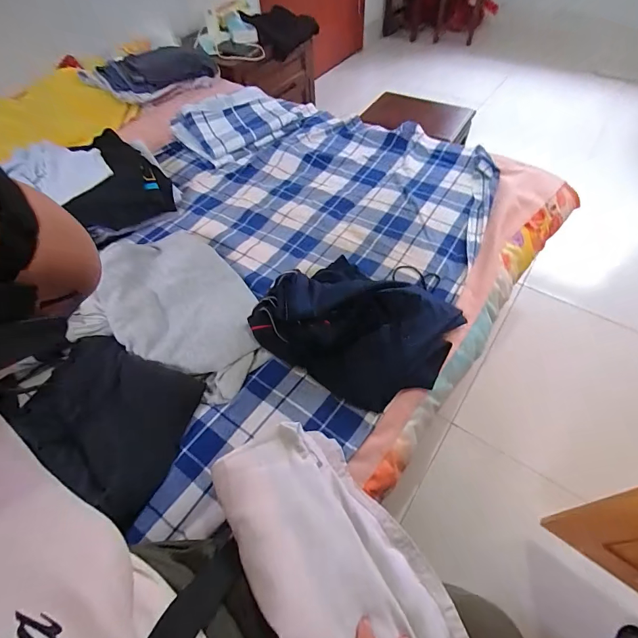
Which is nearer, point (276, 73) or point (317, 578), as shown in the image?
point (317, 578)

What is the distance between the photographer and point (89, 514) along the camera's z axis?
263 millimetres

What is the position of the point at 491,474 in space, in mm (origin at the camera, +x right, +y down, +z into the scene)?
(439, 395, 945)

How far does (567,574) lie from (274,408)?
77.1 centimetres

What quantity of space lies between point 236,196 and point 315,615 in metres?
0.829

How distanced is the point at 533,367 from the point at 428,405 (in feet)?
2.913

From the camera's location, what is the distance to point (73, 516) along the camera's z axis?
9.92 inches

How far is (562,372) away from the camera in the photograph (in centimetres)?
123.2

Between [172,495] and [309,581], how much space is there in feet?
0.794

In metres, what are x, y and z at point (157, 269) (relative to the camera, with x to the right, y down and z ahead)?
(-0.312, -0.095, 0.706)

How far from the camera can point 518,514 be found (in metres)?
0.888

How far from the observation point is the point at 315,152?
3.162ft

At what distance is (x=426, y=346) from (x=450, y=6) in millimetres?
2516

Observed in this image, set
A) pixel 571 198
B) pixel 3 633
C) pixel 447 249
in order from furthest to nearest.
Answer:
pixel 571 198
pixel 447 249
pixel 3 633

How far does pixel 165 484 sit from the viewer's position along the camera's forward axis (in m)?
0.505

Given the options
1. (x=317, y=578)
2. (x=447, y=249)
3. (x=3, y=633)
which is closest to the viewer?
(x=3, y=633)

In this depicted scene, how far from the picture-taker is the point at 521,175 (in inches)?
32.89

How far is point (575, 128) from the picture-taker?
189.5cm

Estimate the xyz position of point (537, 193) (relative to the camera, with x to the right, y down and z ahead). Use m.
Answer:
(0.471, -0.271, 0.804)

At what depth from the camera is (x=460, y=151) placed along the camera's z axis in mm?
920

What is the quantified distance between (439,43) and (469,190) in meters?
1.953

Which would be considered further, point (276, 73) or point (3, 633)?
point (276, 73)

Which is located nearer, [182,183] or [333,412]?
[333,412]
